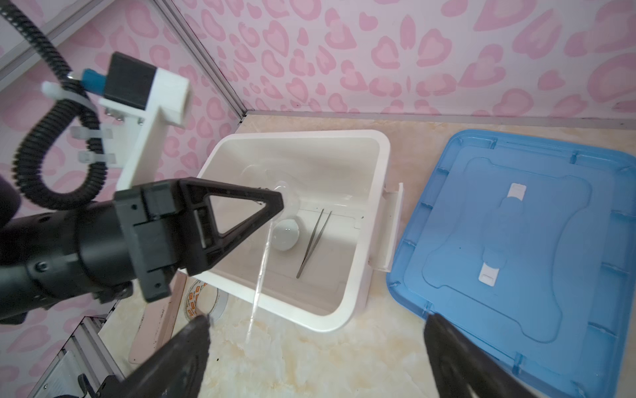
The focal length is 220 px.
Would turning the camera right reduce the error in centring the lid @ [515, 250]? Yes.
Should someone push the lid @ [515, 250] leftward, as the camera sees it, to bring it within the gripper's reach? Yes.
